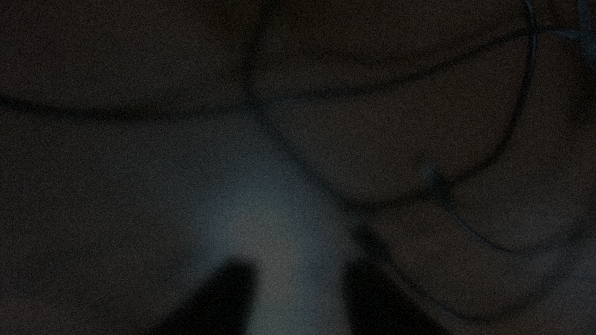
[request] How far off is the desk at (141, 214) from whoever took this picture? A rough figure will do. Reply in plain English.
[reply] The desk at (141, 214) appears at a camera distance of 0.20m.
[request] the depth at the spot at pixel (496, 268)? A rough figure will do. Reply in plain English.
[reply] The z-distance from the camera to the spot at pixel (496, 268) is 0.27m.
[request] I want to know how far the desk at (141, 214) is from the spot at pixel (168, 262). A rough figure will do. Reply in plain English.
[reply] Measured point to point, the desk at (141, 214) and the spot at pixel (168, 262) are 0.04m apart.
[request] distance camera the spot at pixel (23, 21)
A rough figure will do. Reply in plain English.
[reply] The spot at pixel (23, 21) lies at roughly 0.15m from the camera.
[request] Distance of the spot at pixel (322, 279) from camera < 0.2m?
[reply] No
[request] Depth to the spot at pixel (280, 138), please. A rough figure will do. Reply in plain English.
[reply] Seen from the camera, the spot at pixel (280, 138) lies at a depth of 0.20m.
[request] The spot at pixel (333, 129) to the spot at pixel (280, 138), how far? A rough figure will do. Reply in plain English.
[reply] Measured point to point, the spot at pixel (333, 129) and the spot at pixel (280, 138) are 0.04m apart.
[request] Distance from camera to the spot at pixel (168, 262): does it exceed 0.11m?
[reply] Yes
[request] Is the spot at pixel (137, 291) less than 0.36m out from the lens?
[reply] Yes
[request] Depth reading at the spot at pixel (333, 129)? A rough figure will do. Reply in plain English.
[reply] The spot at pixel (333, 129) has a depth from the camera of 0.20m.
